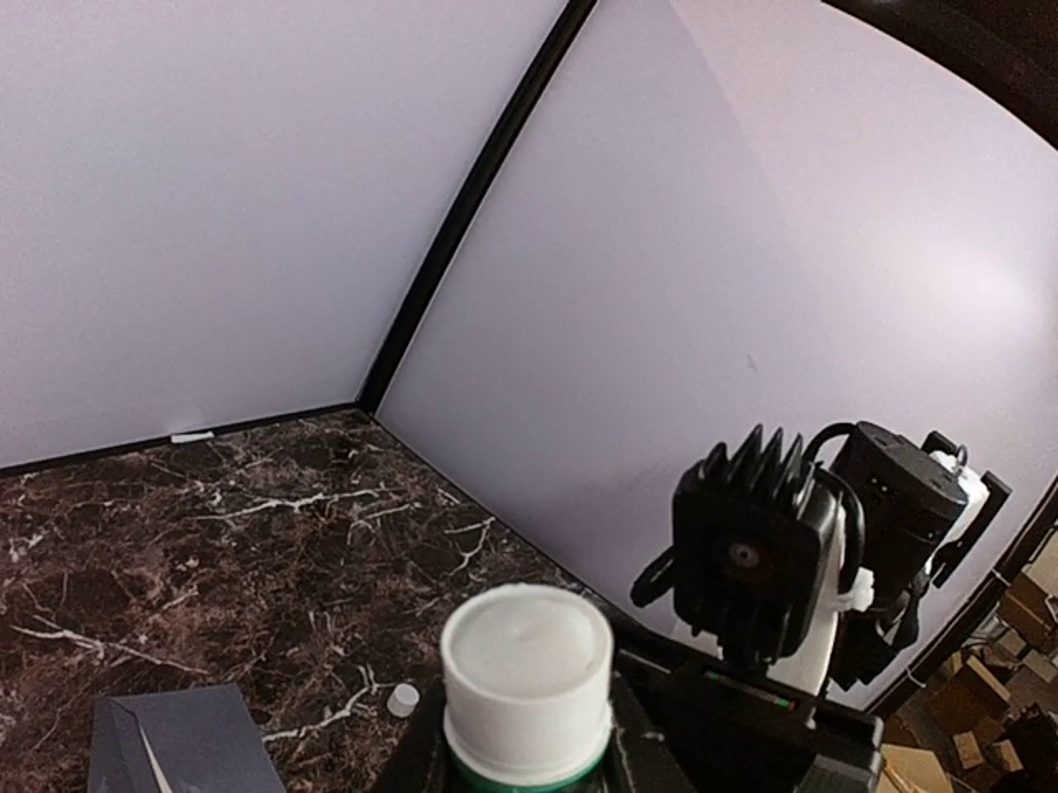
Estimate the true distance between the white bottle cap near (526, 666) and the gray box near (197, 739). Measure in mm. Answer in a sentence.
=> The distance is about 416 mm.
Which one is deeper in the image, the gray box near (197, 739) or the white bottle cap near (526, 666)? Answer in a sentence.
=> The gray box is further away.
